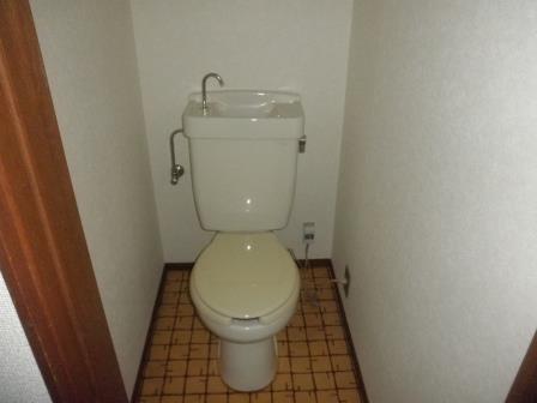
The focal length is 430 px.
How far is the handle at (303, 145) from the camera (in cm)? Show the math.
Opposite edges: (302, 135), (302, 153)
True span ≈ 6.8 cm
Span in pixels = 153 − 135 = 18 px
Depth = focal length × true span / span in pixels = 430 × 6.8 / 18 = 162.4 cm
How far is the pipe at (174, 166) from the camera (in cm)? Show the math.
Opposite edges: (175, 129), (177, 183)
True span ≈ 22.4 cm
Span in pixels = √((177 − 175)² + (183 − 129)²) = 54 px
Depth = focal length × true span / span in pixels = 430 × 22.4 / 54 = 178.4 cm
